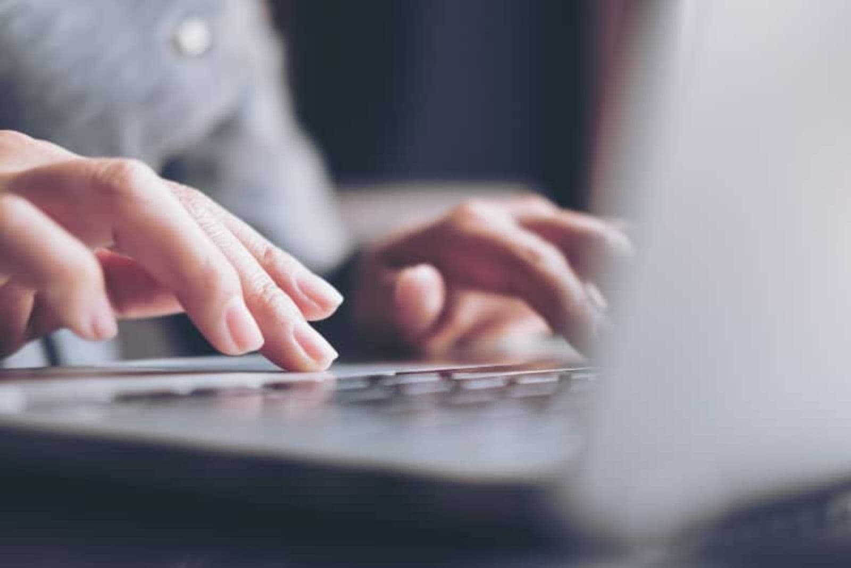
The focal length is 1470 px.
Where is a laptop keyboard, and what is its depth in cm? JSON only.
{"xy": [403, 387], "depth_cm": 53.8}
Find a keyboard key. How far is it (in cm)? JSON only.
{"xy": [532, 390], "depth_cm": 52.8}
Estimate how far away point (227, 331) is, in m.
0.561
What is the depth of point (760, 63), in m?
0.403
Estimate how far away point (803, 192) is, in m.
0.414
